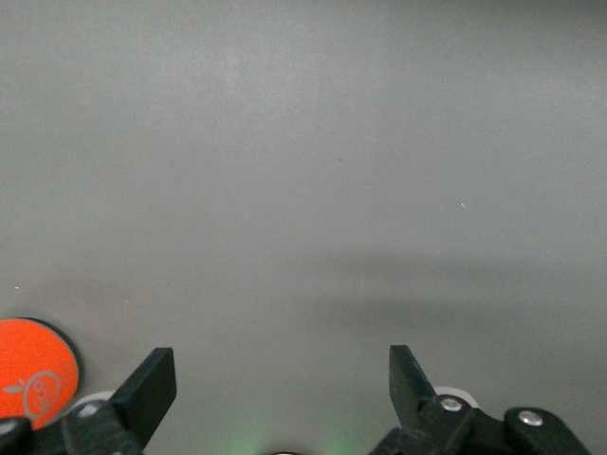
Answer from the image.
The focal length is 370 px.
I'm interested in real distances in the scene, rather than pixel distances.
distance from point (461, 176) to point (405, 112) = 4.9in
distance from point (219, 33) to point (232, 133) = 5.4in
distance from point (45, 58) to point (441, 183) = 23.8in
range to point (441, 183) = 21.1in
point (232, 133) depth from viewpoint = 21.2in
